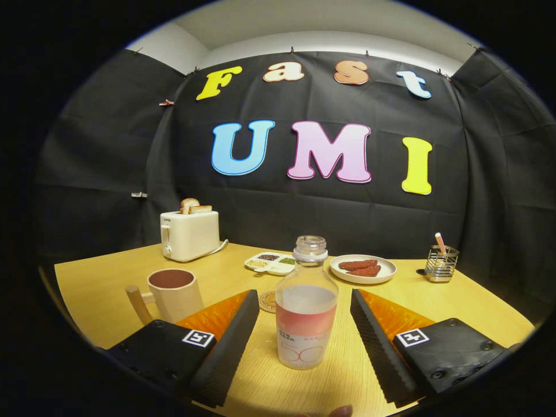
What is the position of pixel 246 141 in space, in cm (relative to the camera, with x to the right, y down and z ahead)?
(-15.5, -35.3, 82.6)

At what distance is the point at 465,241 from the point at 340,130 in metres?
0.827

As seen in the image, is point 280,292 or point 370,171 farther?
point 370,171

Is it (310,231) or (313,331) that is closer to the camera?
(313,331)

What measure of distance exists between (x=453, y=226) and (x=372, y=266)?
0.520 meters

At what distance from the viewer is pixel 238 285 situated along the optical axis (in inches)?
15.39

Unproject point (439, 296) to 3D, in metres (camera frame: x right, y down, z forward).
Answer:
(0.357, 0.234, 0.267)

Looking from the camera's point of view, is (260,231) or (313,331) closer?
(313,331)

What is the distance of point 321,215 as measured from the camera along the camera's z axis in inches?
28.84

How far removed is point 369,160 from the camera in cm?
68.7

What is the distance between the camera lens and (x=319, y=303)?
13.4 centimetres

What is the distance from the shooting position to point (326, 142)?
28.77 inches

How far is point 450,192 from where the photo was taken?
583 mm

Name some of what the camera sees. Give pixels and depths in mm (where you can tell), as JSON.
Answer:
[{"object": "white plate", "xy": [363, 280], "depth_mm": 396}, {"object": "clear plastic bottle", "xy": [306, 313]}, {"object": "white divided dish", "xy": [271, 263], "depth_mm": 530}, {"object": "round coaster", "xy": [268, 301], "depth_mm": 309}, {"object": "cream toaster", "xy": [189, 234], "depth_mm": 528}, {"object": "pale wooden worktop", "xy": [107, 289]}]

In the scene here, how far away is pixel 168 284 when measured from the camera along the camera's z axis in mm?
226

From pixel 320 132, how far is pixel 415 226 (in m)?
0.613

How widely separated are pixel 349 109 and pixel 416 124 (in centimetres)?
33.5

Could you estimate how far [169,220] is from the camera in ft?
1.647
